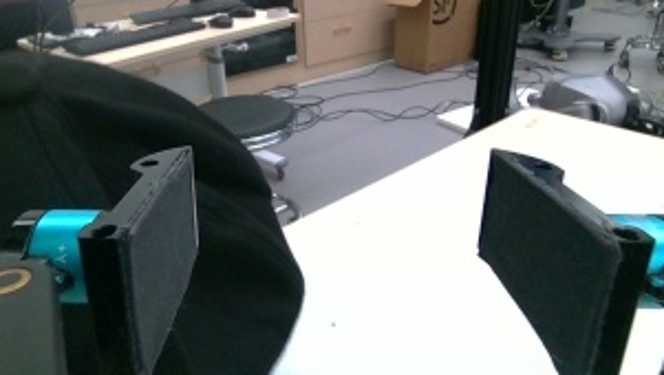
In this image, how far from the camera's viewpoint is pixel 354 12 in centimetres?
302.5

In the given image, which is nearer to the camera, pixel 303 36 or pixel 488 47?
pixel 488 47

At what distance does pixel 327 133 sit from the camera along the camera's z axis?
2.314m

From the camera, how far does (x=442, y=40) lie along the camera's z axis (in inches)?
120.25

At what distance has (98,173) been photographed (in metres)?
0.178

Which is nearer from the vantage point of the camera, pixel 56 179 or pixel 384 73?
pixel 56 179

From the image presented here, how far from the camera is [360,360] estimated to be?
378mm

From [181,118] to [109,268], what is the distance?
156 millimetres

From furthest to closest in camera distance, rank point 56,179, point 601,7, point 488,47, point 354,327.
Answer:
point 601,7
point 488,47
point 354,327
point 56,179

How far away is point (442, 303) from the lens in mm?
431

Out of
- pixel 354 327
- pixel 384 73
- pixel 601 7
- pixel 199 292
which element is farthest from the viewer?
pixel 601 7

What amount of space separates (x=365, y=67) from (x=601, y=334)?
3.284 metres

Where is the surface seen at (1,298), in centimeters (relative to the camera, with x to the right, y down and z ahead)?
(-4.1, 1.4, 5.7)

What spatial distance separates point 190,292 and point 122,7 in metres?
2.219

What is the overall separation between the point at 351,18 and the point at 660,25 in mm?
1957

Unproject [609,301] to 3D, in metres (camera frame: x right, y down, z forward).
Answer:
(0.040, 0.016, 0.073)

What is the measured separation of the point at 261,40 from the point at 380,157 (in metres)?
1.129

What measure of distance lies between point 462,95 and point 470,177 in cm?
221.1

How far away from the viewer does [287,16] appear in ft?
5.438

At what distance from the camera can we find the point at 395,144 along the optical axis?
2184 mm

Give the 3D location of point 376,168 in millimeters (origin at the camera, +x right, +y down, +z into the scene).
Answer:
(178, -80, 1994)

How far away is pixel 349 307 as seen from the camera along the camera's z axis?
0.427m

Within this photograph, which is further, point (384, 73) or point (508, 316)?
point (384, 73)
